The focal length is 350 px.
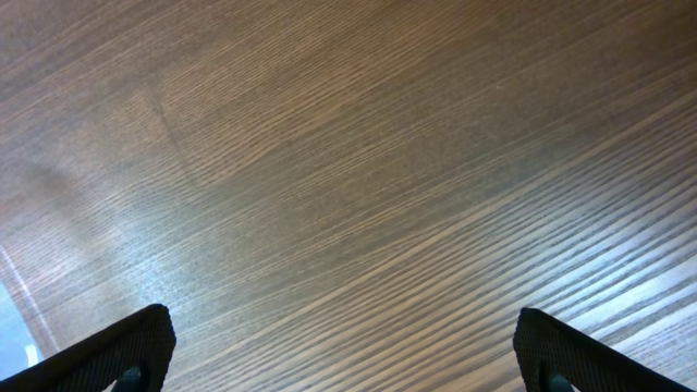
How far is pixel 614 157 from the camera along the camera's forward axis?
265mm

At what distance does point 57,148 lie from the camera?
289 mm

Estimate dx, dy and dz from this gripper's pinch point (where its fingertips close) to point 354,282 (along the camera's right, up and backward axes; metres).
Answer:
(0.007, -0.034, -0.183)

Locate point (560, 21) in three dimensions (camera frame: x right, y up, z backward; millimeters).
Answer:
(163, 132, -265)

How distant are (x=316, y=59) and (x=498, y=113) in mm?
147

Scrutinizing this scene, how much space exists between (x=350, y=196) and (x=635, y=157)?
0.218m

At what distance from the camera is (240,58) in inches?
11.01

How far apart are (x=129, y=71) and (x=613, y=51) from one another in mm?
379

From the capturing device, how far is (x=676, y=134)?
0.262 m

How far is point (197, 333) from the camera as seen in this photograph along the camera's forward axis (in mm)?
285

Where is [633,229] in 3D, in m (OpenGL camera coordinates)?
(0.218, -0.026, -0.265)

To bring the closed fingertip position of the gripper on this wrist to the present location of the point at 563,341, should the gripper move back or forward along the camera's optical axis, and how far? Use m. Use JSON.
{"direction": "back", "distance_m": 0.020}

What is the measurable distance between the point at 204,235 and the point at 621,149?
329 millimetres

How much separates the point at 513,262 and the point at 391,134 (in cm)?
13.6

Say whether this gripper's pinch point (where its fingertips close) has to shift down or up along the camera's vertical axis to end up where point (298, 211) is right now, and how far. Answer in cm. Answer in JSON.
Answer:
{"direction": "up", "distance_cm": 2.1}

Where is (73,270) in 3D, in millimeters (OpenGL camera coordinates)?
(-226, -63, -290)

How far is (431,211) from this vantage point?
27.3 centimetres

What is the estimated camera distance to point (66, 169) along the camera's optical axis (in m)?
0.289

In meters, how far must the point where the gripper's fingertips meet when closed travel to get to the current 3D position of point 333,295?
0.189

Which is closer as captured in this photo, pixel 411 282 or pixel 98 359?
pixel 98 359

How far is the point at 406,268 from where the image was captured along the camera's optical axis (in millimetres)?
275

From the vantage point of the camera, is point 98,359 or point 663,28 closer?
point 98,359

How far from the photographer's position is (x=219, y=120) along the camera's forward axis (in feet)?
0.922

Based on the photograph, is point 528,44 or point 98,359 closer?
point 98,359

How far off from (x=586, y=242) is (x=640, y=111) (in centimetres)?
10.6
